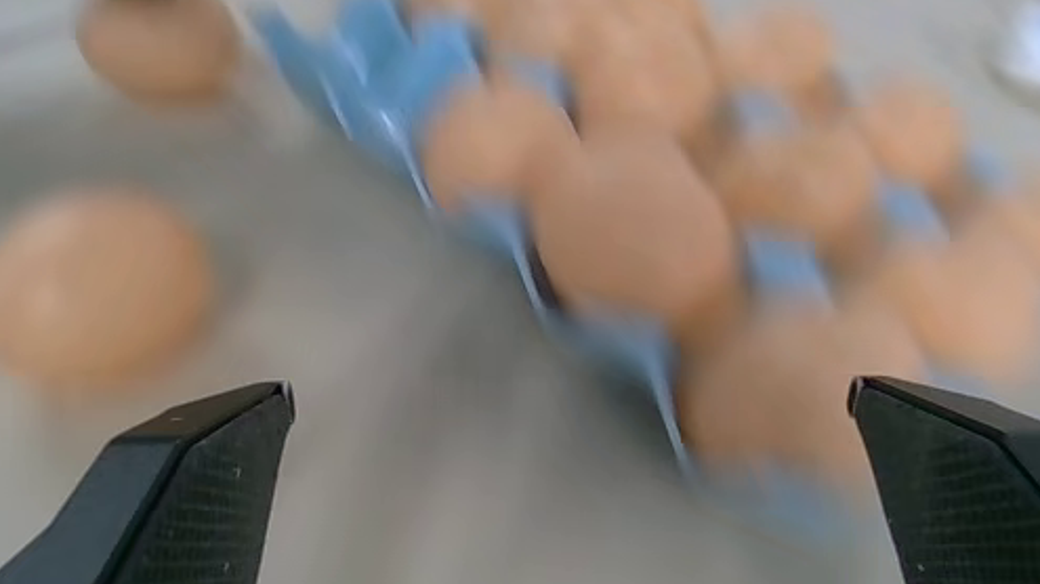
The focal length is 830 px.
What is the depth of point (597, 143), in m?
0.217
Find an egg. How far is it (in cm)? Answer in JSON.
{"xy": [95, 288], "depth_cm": 17.6}
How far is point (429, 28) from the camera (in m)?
0.267
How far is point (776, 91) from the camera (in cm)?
26.1
